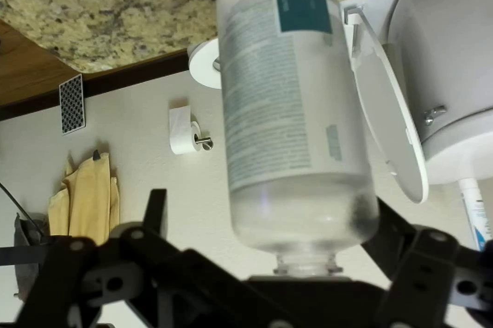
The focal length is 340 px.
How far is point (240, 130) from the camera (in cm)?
14.3
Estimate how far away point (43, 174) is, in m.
1.77
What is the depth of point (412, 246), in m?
0.10
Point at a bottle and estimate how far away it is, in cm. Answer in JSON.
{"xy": [305, 210], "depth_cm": 12.3}
